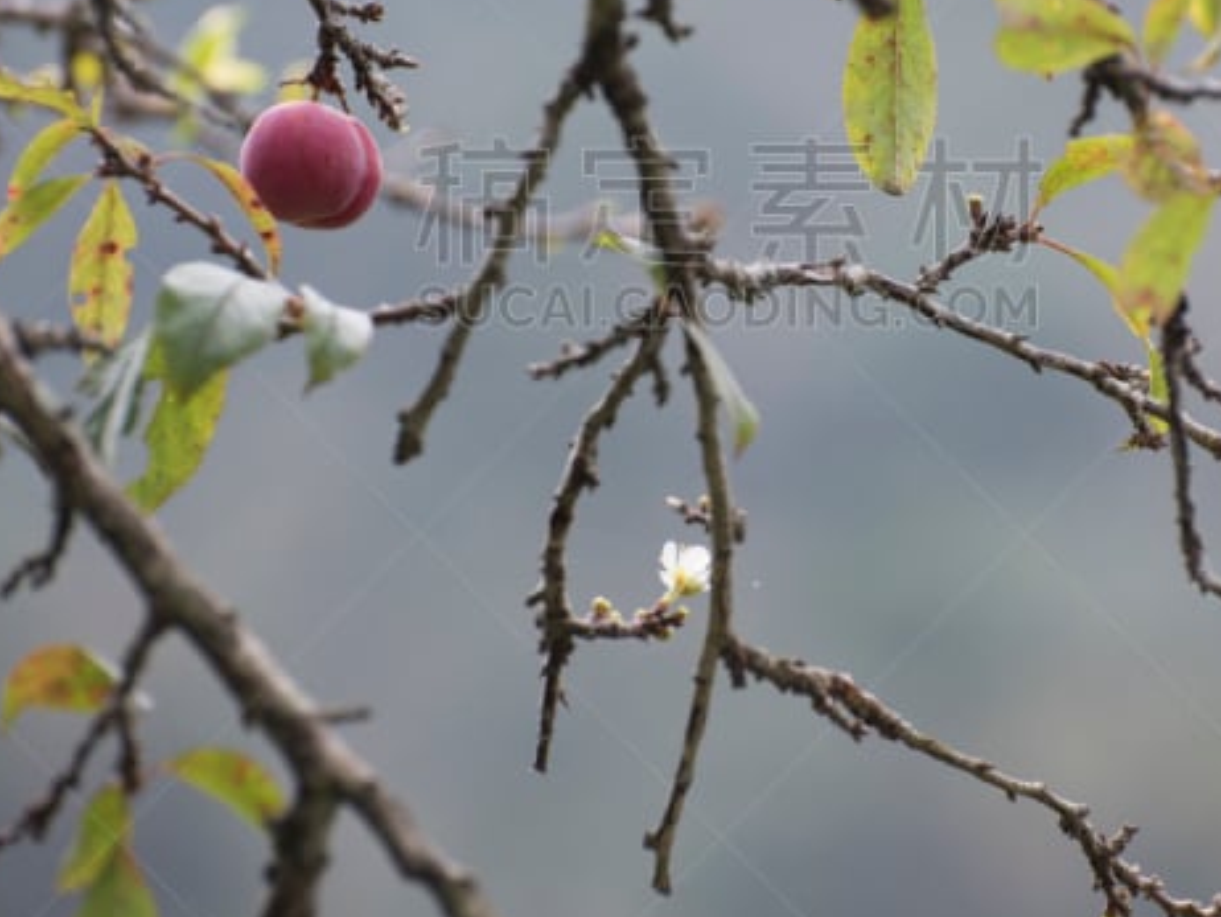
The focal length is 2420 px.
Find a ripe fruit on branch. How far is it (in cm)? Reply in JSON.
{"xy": [313, 165], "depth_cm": 68.4}
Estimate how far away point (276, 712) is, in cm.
39.9
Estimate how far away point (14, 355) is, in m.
0.424
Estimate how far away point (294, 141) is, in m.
0.683
